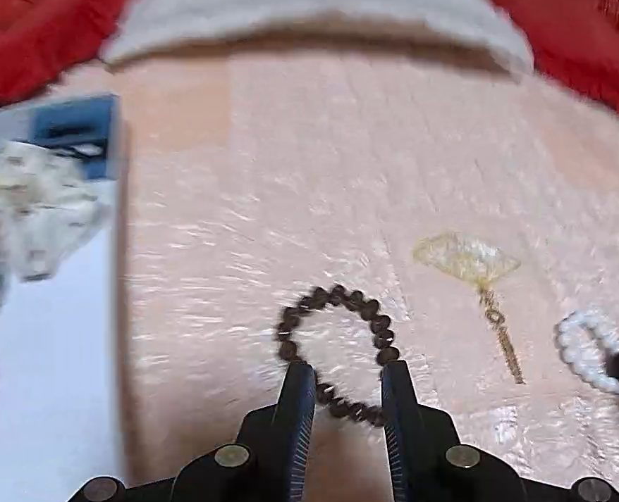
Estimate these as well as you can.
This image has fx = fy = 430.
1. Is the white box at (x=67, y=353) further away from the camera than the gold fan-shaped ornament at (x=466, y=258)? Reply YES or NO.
NO
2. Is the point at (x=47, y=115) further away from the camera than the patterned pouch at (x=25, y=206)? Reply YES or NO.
YES
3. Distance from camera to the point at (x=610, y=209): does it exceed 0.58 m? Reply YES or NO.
NO
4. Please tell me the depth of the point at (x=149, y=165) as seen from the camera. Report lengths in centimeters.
approx. 26.6 cm
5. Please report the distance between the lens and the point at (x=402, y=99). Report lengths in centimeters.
approx. 35.9 cm
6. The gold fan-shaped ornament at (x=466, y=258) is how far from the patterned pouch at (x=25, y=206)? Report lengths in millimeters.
approx. 260 mm
